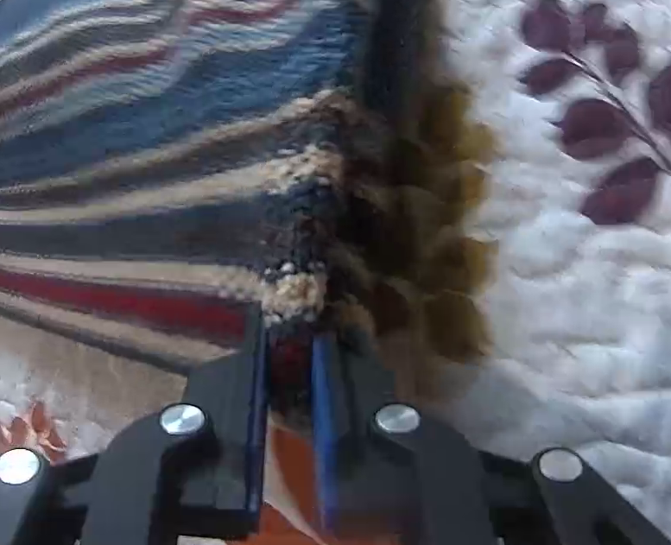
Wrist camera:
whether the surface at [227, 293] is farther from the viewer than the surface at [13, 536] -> Yes
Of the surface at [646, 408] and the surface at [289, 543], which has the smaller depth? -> The surface at [646, 408]
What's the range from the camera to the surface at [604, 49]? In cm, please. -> Roughly 15.3 cm
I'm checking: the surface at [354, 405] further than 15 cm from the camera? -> No
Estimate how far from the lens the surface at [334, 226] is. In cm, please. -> Roughly 14.9 cm
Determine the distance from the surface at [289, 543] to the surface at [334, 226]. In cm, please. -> Roughly 11.6 cm
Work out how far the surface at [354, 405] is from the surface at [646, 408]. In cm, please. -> Roughly 9.6 cm
